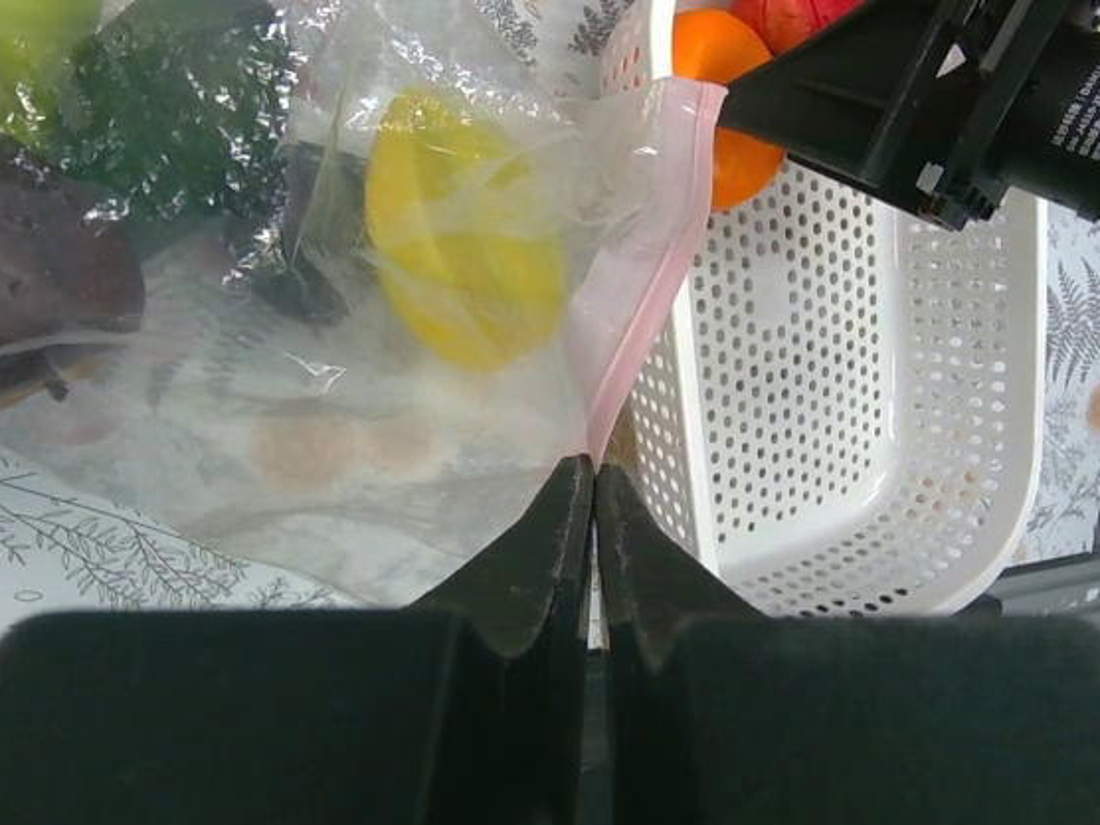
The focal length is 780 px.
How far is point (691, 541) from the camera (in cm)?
32.6
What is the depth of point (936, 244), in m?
0.449
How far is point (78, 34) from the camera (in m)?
0.242
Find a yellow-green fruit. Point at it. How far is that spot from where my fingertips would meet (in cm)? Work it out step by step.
Where the fingertips would meet: at (592, 481), depth ≈ 14.9 cm
Yellow-green fruit: at (459, 242), depth ≈ 26.7 cm
Forward = object depth - fingertip depth = 26.7 - 14.9 = 11.8 cm
Right of the fingertips ≈ -4.7 cm
Down from the fingertips ≈ -6.8 cm
Straight-line distance = √(forward² + right² + down²) = √(11.8² + (-4.7)² + (-6.8)²) = 14.4 cm
